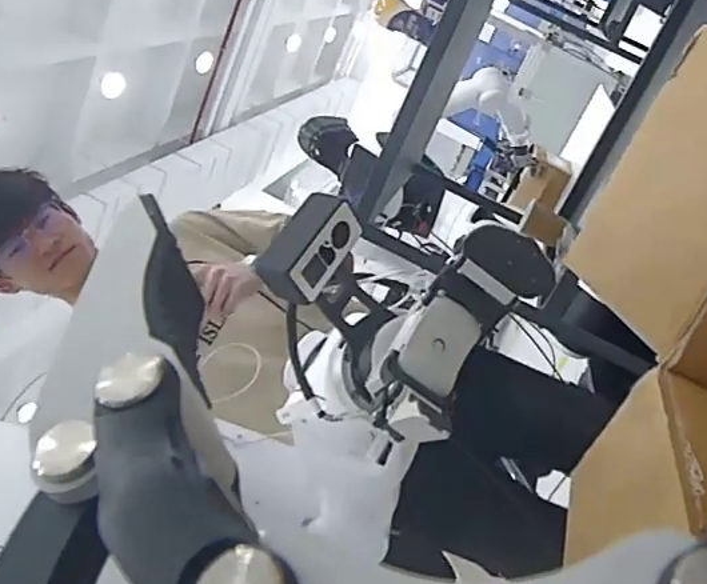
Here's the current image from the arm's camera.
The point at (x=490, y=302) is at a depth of 40 centimeters.
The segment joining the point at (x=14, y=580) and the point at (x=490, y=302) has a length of 34 centimeters.
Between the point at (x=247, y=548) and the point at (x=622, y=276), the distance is 47 centimeters.
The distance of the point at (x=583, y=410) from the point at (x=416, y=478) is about 27 centimeters.
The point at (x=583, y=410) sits 98 centimeters from the camera.
